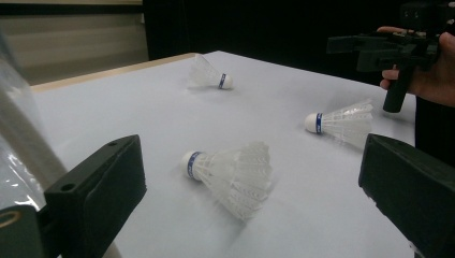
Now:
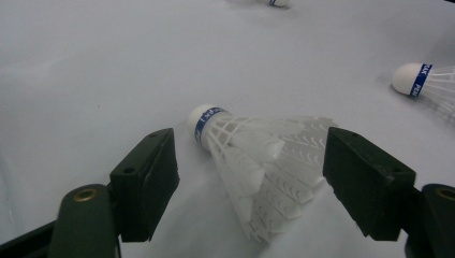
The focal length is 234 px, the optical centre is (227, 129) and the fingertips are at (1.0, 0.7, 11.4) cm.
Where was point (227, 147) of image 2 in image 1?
[209, 176]
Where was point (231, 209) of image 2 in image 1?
[220, 209]
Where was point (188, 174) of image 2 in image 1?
[185, 196]
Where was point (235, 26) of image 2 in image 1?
[198, 104]
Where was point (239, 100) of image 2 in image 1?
[211, 147]
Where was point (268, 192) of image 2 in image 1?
[240, 198]
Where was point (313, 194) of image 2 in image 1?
[267, 194]
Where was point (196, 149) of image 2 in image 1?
[190, 181]
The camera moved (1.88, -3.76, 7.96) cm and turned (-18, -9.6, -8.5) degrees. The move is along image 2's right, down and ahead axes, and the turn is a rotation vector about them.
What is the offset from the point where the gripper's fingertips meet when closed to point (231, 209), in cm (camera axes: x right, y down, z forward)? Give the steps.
Match in image 1: (220, 209)
Lens distortion: small
With the camera's turn undone = (220, 209) rotated by (18, 9.6, 8.5) degrees = (253, 134)
Parallax in y = 134 - 209 = -75 px
Pixels from centre = 134 - 129 = 5 px
Depth = (focal length * move down - pixels from centre * move ahead) / parallax = (234 * (-3.76) - 5 * 7.96) / (-75) = (-879.84 - 39.8) / (-75) = -919.64 / (-75) = 12.3 cm
Right of the camera = (x - centre x) * depth / focal length = (231 - 227) * 12.3 / 234 = 0.2 cm
Down from the camera = (y - centre y) * depth / focal length = (209 - 129) * 12.3 / 234 = 4.2 cm
Offset = (right, down, depth) - fingertips = (0.2, 4.2, 12.3) - (1.0, 0.7, 11.4) = (-0.8, 3.5, 0.9) cm
Between the fingers? no
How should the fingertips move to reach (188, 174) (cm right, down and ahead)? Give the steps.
Match in image 1: (185, 196)
Lens distortion: small
With the camera's turn undone = (185, 196) rotated by (18, 9.6, 8.5) degrees = (222, 117)
Parallax in y = 117 - 174 = -57 px
Pixels from centre = 117 - 129 = -12 px
Depth = (focal length * move down - pixels from centre * move ahead) / parallax = (234 * (-3.76) - (-12) * 7.96) / (-57) = (-879.84 - (-95.52)) / (-57) = -784.32 / (-57) = 13.8 cm
Right of the camera = (x - centre x) * depth / focal length = (188 - 227) * 13.8 / 234 = -2.3 cm
Down from the camera = (y - centre y) * depth / focal length = (174 - 129) * 13.8 / 234 = 2.7 cm
Offset = (right, down, depth) - fingertips = (-2.3, 2.7, 13.8) - (1.0, 0.7, 11.4) = (-3.3, 2.0, 2.4) cm
Between the fingers? no
